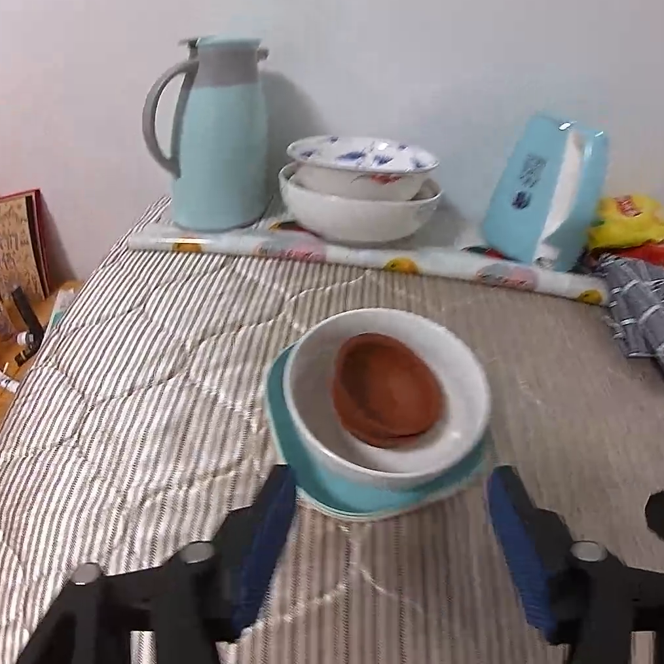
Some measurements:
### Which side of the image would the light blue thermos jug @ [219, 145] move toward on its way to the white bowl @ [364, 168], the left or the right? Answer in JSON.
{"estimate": "right"}

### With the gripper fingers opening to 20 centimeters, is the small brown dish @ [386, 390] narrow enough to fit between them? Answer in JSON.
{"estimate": true}

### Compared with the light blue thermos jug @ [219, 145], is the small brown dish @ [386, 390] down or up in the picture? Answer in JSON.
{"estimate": "down"}

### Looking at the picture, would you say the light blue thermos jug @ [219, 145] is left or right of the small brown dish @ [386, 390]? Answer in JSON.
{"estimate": "left"}

